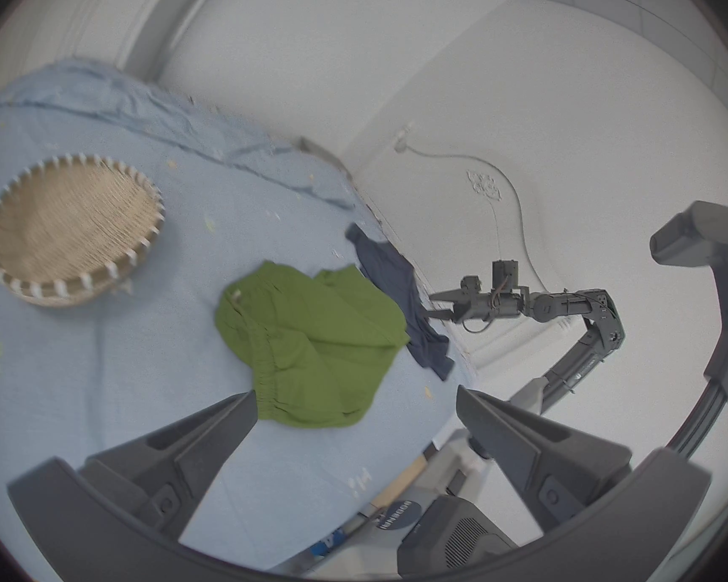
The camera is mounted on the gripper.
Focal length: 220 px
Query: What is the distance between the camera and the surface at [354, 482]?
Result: It's roughly 27.1 cm from the lens.
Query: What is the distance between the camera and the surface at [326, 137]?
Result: It's roughly 155.6 cm from the lens.
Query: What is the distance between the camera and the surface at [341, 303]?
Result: It's roughly 48.6 cm from the lens.
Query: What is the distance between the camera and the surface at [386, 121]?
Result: It's roughly 140.5 cm from the lens.
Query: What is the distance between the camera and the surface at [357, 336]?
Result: It's roughly 46.5 cm from the lens.
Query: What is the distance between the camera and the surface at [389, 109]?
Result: It's roughly 139.7 cm from the lens.
